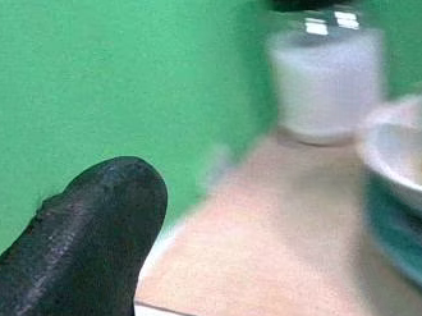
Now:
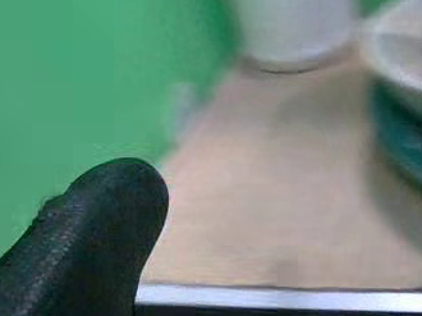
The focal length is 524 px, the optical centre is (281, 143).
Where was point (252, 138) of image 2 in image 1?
[270, 200]
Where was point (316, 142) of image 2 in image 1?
[322, 211]
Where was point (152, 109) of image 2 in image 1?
[190, 163]
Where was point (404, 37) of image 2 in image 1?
[407, 131]
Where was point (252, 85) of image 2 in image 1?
[283, 152]
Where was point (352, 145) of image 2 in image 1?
[351, 218]
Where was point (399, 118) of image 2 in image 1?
[387, 201]
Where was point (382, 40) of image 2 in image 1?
[384, 132]
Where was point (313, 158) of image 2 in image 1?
[316, 224]
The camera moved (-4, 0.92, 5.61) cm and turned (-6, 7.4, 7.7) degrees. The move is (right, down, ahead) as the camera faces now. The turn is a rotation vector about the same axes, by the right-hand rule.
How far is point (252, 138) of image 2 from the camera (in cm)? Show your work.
In image 1: (270, 200)
Lens distortion: small
Without the rotation = (270, 200) rotated by (6, -7.4, -7.7) degrees = (206, 151)
Disparity in x = 206 - 252 = -46 px
Pixels from centre = 206 - 281 = -75 px
Depth = (focal length * move right - pixels from centre * move ahead) / disparity = (524 * (-4) - (-75) * 5.61) / (-46) = (-2096 - (-420.75)) / (-46) = -1675.25 / (-46) = 36.4 cm
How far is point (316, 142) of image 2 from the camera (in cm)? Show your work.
In image 1: (322, 211)
Lens distortion: small
Without the rotation = (322, 211) rotated by (6, -7.4, -7.7) degrees = (259, 154)
Disparity in x = 259 - 316 = -57 px
Pixels from centre = 259 - 281 = -22 px
Depth = (focal length * move right - pixels from centre * move ahead) / disparity = (524 * (-4) - (-22) * 5.61) / (-57) = (-2096 - (-123.42)) / (-57) = -1972.58 / (-57) = 34.6 cm
